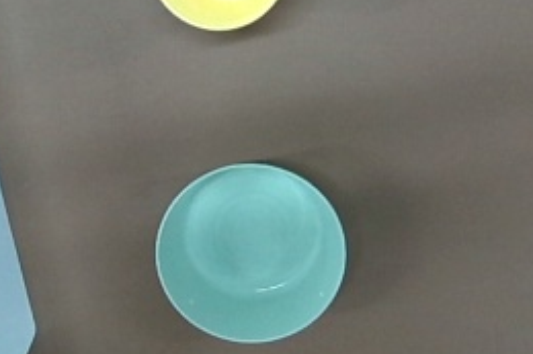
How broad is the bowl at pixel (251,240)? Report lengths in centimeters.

About 13 centimeters.

